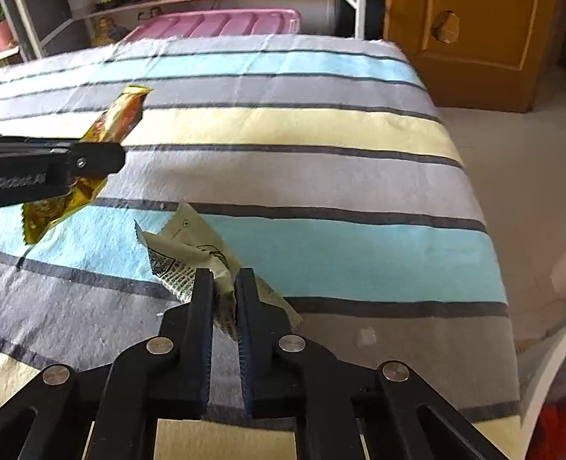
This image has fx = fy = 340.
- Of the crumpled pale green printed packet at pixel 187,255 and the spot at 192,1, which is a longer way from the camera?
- The spot at 192,1
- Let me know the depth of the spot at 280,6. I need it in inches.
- 38.6 in
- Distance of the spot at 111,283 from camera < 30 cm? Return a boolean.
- True
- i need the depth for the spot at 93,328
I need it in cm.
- 13.2 cm
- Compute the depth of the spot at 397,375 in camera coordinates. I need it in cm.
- 7.0 cm
